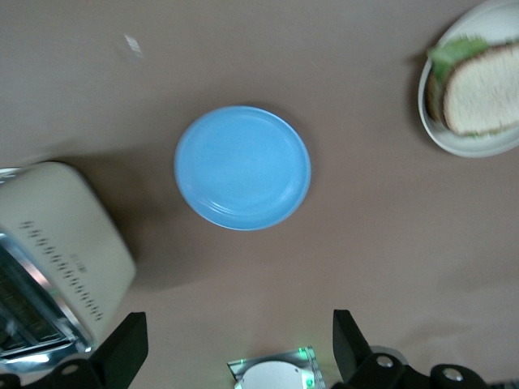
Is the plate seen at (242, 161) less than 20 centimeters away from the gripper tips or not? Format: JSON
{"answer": false}
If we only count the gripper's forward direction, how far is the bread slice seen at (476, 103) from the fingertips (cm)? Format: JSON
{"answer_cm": 25.7}
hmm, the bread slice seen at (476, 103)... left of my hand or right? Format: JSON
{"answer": "right"}
